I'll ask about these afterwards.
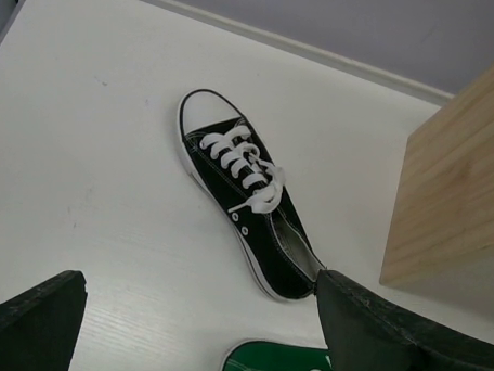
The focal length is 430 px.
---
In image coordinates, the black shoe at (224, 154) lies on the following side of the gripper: right.
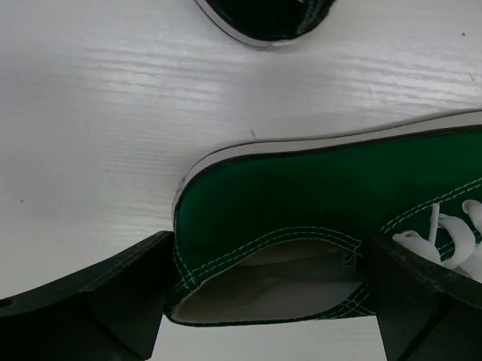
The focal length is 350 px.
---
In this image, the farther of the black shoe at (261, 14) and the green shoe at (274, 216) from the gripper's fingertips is the black shoe.
